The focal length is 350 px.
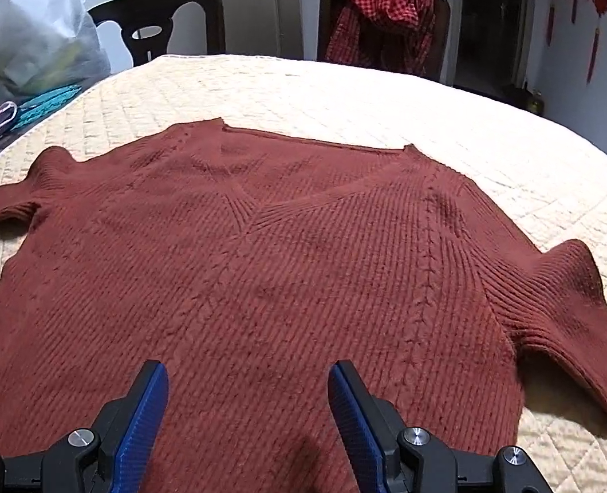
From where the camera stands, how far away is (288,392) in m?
0.140

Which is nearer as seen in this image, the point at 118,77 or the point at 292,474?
the point at 292,474

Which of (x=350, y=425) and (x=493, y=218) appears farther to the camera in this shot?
(x=493, y=218)

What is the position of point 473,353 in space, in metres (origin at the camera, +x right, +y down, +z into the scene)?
(0.085, 0.049, 0.152)

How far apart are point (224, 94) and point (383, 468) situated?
0.454m

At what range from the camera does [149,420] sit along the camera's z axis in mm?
86

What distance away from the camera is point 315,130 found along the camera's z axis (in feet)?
1.108

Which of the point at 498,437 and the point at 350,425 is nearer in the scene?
the point at 350,425

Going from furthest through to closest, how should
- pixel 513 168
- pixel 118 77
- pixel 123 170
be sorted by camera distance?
pixel 118 77 > pixel 513 168 > pixel 123 170

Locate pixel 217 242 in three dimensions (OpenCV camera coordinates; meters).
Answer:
(-0.052, -0.003, 0.209)

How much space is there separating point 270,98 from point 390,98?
155mm

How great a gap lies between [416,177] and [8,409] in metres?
0.307

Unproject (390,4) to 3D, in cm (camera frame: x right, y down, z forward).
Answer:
(25.2, -62.9, 74.0)

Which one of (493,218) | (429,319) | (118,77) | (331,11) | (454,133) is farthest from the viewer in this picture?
(331,11)

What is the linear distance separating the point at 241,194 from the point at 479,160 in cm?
23.9

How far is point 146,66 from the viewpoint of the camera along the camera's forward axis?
1.912 feet

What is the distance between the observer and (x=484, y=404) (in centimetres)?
13.5

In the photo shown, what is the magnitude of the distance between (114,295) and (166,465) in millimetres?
102

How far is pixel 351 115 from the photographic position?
0.372 metres

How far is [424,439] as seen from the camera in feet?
0.243

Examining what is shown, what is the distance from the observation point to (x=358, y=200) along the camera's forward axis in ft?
0.784

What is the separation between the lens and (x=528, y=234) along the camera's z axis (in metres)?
0.237

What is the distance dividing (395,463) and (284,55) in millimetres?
1142
